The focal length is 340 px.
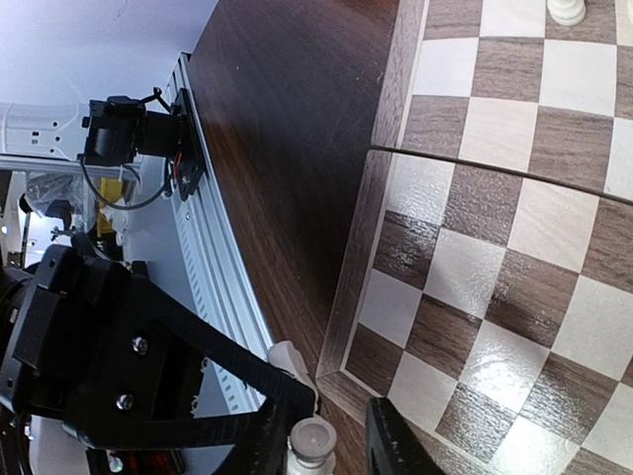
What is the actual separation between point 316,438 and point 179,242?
1.338ft

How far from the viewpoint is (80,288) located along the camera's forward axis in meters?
0.10

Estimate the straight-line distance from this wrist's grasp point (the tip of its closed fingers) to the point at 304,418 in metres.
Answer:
0.01

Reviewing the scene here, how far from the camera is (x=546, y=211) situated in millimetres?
103

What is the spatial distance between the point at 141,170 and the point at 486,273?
72.1cm

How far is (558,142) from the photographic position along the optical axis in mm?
98

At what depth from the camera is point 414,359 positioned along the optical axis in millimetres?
143

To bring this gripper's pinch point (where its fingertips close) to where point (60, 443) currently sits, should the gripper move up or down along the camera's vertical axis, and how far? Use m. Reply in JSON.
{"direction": "down", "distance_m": 0.030}

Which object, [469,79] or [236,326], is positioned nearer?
[469,79]

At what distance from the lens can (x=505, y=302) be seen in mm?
114

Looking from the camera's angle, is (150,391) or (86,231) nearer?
(150,391)

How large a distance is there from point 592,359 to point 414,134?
0.12m

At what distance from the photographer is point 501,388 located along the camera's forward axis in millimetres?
111

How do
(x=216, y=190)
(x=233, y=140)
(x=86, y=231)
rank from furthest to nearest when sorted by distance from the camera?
1. (x=86, y=231)
2. (x=216, y=190)
3. (x=233, y=140)

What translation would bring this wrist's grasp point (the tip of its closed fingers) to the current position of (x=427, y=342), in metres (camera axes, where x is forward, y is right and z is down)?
(0.047, 0.045, -0.007)

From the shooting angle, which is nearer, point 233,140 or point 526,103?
point 526,103

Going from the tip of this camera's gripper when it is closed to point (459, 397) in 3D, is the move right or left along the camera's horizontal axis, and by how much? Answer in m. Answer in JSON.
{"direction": "right", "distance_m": 0.058}

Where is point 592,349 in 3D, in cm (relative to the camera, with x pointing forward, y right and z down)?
(8.6, 9.5, 4.0)

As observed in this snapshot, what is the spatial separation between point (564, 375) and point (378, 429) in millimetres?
76

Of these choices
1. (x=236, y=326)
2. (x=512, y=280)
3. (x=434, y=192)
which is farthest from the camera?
(x=236, y=326)

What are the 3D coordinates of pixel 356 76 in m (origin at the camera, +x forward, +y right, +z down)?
(0.209, 0.024, -0.106)

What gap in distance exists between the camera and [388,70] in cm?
15.8

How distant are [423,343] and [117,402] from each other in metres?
0.13

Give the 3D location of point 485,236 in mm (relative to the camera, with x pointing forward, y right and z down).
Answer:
(121, 64, 0)

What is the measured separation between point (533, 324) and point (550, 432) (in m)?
0.05

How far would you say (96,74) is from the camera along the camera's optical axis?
485 mm

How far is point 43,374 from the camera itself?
0.08 meters
